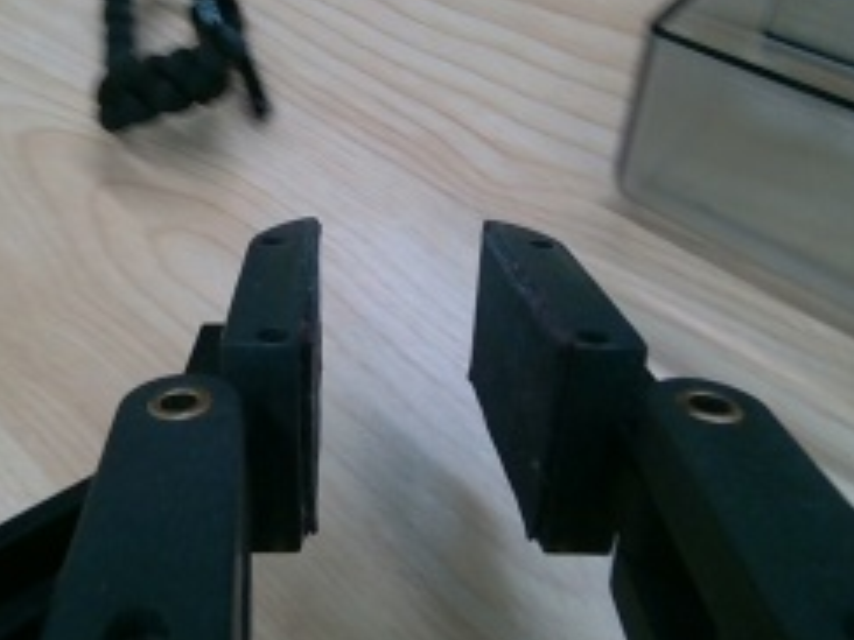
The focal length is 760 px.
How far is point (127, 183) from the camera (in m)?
0.170
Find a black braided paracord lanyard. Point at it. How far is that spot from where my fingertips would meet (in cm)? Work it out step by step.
Where the fingertips would meet: pixel (398, 302), depth ≈ 11.2 cm
Black braided paracord lanyard: pixel (155, 85), depth ≈ 16.3 cm
Ahead = object depth − fingertip depth = 16.3 − 11.2 = 5.1 cm
Right of the fingertips ≈ -4.8 cm
Down from the fingertips ≈ -4.3 cm
Total distance = √(ahead² + right² + down²) = √(5.1² + (-4.8)² + (-4.3)²) = 8.2 cm
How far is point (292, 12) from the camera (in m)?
0.206
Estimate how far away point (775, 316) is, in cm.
13.4
